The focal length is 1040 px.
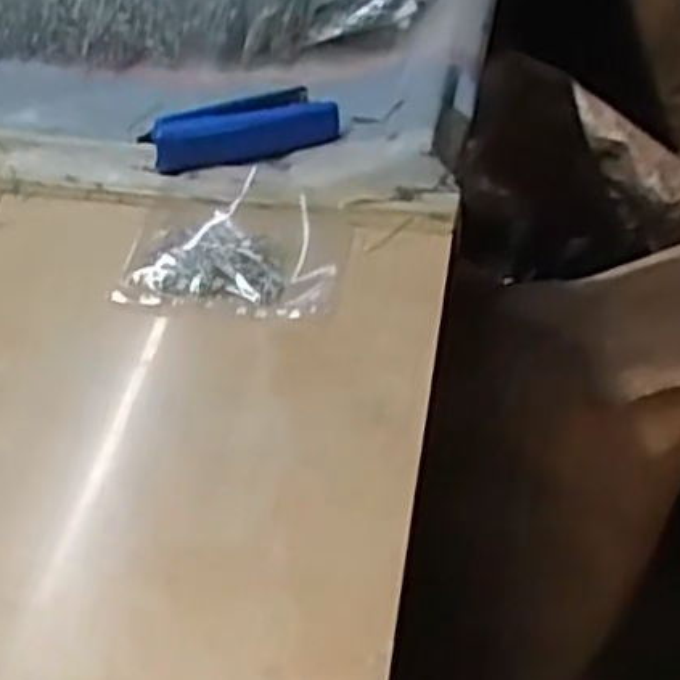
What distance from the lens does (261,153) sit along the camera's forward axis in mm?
554

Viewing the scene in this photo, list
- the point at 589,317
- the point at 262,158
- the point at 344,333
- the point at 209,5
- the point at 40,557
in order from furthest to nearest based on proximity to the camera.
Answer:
the point at 589,317, the point at 209,5, the point at 262,158, the point at 344,333, the point at 40,557

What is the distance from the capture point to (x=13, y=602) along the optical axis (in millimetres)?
348

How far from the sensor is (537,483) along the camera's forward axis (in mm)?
817

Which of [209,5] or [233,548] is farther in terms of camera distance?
[209,5]

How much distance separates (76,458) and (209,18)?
32.9cm

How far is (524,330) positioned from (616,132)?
23.7 centimetres

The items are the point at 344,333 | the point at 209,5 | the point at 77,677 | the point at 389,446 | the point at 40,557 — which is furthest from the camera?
the point at 209,5

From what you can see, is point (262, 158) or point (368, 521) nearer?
point (368, 521)

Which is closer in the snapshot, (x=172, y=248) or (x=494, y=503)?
(x=172, y=248)

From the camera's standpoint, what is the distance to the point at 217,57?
63.8 centimetres

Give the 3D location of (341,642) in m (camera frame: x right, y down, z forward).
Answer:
(0.001, 0.101, 0.342)

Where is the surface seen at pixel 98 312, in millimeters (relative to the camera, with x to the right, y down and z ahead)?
(-109, -12, 467)

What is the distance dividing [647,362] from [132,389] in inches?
19.22

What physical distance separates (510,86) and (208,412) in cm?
57.2

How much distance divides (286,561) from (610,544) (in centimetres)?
55.1

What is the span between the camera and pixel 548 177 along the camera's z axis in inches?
37.53

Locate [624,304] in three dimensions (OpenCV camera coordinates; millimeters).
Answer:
(202, -24, 761)

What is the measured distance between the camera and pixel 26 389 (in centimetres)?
42.6

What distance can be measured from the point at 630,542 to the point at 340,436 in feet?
1.73

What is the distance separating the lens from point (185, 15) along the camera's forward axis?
63.5cm

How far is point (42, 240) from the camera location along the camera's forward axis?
1.643 ft

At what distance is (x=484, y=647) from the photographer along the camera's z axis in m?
0.84
